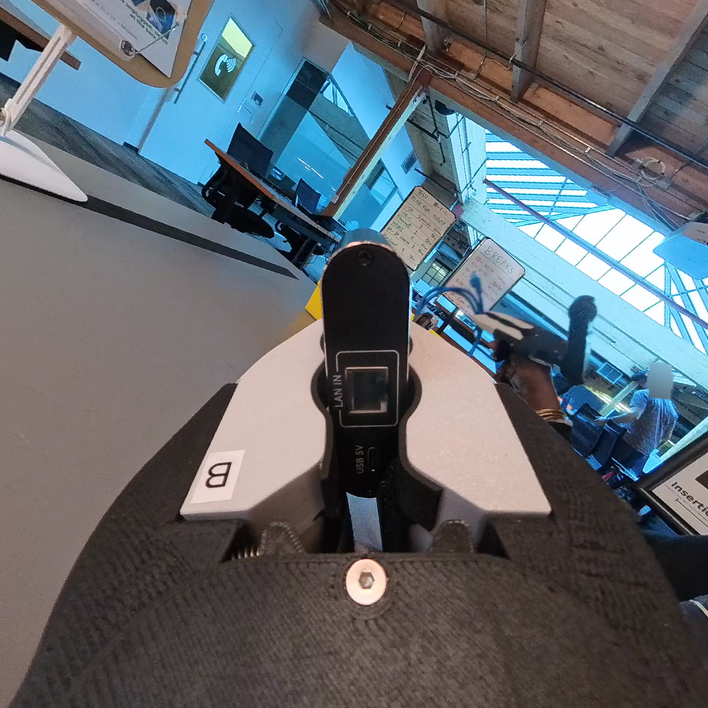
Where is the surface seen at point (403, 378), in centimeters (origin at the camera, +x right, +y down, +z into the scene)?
(1.4, 0.6, 9.1)

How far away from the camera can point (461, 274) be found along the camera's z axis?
153.3cm

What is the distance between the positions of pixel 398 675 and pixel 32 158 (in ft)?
1.834

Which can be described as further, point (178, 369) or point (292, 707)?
point (178, 369)

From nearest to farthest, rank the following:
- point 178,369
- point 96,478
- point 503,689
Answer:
point 503,689
point 96,478
point 178,369

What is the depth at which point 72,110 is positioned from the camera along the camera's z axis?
3.568 meters

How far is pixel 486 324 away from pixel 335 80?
5.837 m

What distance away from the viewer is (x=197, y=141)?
465.6 cm

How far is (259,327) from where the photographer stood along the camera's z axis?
417 millimetres

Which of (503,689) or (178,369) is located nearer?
(503,689)

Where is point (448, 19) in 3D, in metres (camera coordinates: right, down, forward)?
(1.104, -3.872, 3.784)

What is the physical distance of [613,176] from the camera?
3488 mm

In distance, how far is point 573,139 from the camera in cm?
357.8

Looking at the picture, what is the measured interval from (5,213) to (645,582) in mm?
419

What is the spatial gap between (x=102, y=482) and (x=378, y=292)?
0.158 m

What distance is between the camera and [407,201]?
5.156 ft

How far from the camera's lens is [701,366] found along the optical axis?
4740 millimetres

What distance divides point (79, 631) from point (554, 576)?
0.070 meters

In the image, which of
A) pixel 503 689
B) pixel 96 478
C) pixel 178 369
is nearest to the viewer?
pixel 503 689

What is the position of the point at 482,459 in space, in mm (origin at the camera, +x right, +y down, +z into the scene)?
(28, 22, 71)

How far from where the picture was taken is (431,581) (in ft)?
0.162

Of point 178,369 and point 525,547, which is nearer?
point 525,547

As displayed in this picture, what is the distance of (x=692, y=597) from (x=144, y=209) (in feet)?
2.469
